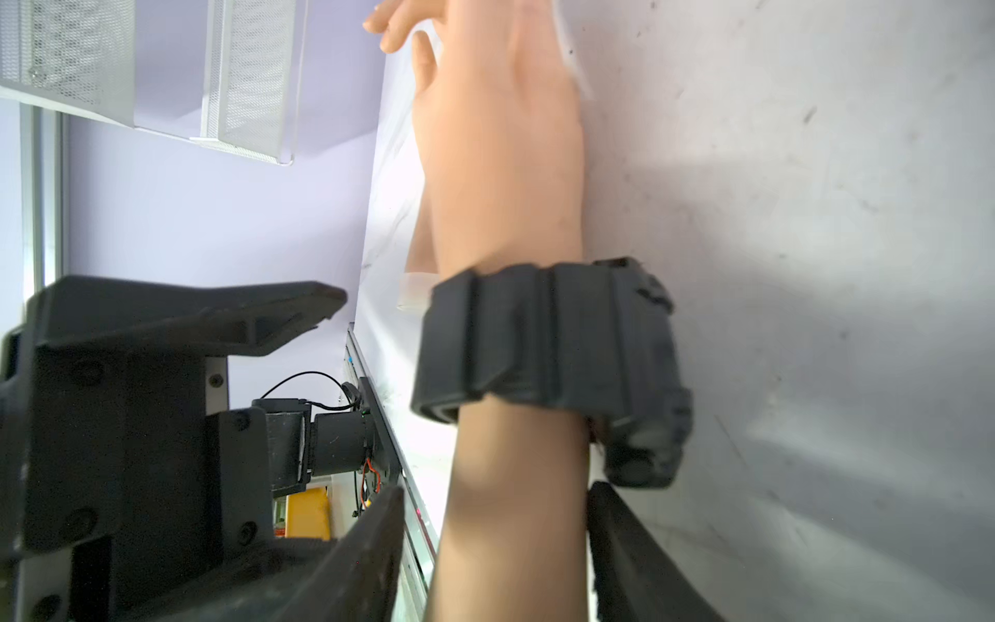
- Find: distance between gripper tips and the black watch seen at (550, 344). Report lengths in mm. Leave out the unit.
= 47
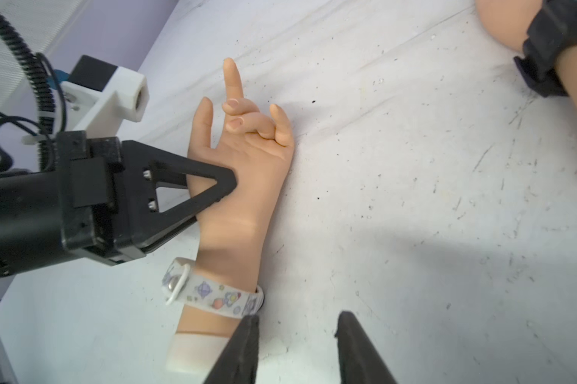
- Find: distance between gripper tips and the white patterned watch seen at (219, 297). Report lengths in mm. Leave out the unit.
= 81
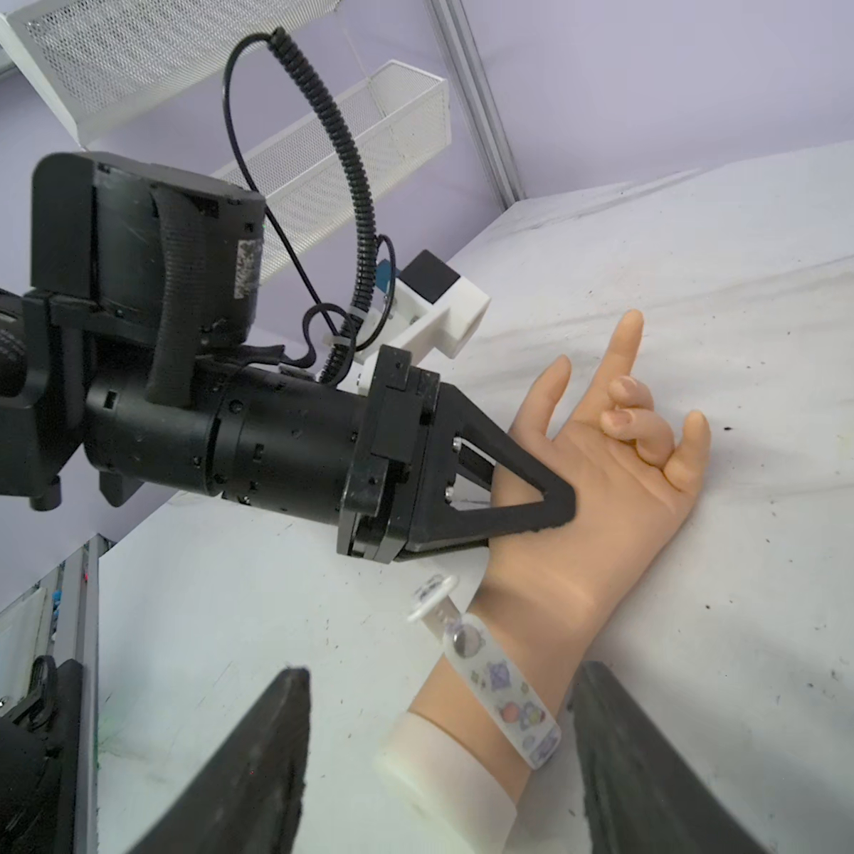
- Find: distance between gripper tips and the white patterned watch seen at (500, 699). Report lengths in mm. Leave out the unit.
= 73
